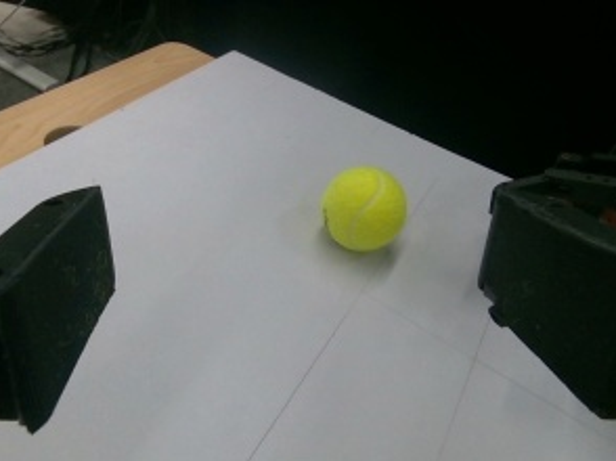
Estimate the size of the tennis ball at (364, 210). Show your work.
Physical size ≈ 6.4 cm
Edges: (364, 166), (364, 250)
Apparent size = 250 - 166 = 84 px
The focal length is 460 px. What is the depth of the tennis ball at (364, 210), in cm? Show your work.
Depth = focal length · physical size / apparent size = 460 · 6.4 / 84 = 35.0 cm
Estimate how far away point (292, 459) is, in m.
0.256
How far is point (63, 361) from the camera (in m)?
0.085
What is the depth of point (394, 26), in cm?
105.6
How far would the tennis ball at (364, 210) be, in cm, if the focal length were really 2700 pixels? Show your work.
Depth = focal length · physical size / apparent size = 2700 · 6.4 / 84 = 205.7 cm
